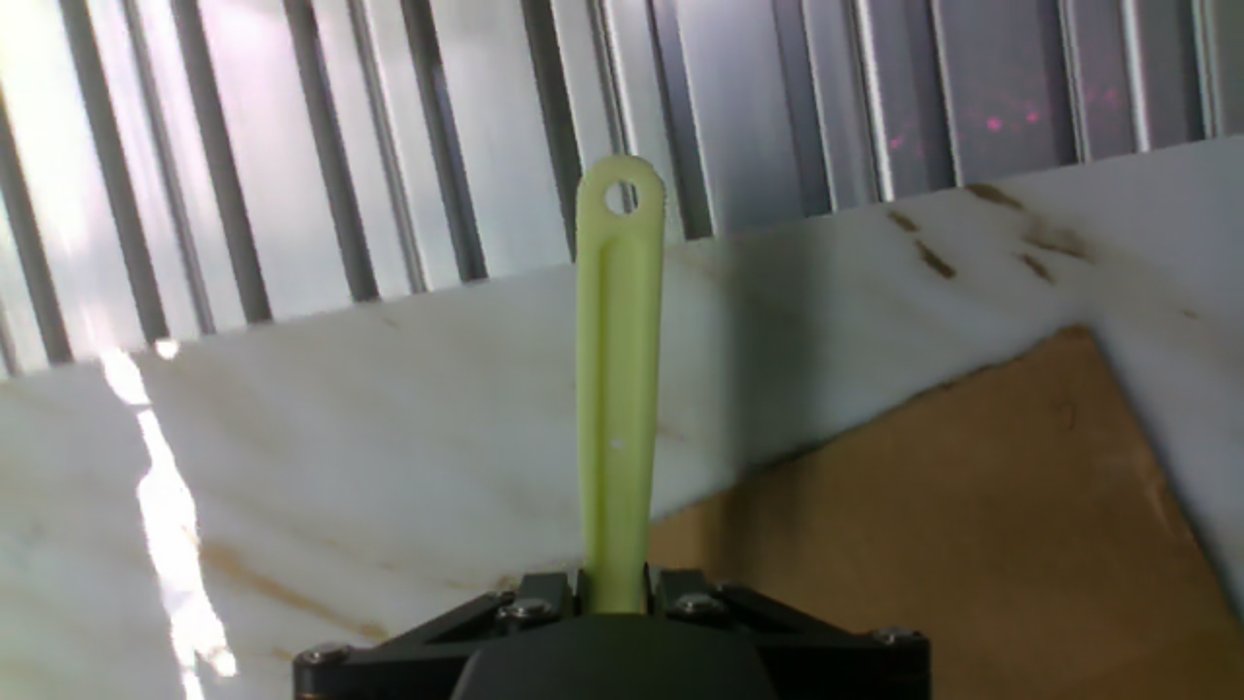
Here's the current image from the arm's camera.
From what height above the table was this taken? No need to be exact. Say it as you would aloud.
Two hundred ninety-eight millimetres

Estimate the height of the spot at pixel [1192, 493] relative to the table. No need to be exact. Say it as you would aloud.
Zero millimetres

